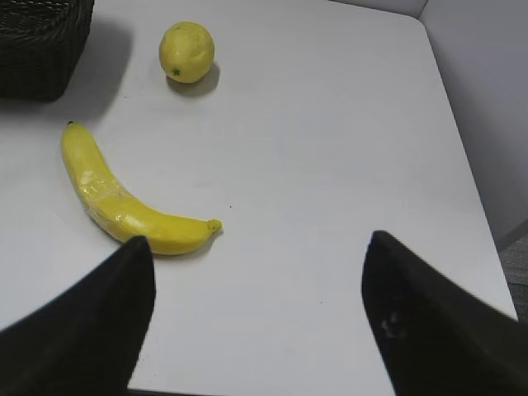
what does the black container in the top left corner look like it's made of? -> It looks like woven wicker or plastic.
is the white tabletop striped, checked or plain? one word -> Plain
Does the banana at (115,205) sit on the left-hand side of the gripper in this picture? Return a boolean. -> true
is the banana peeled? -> No, its yellow skin is still on.
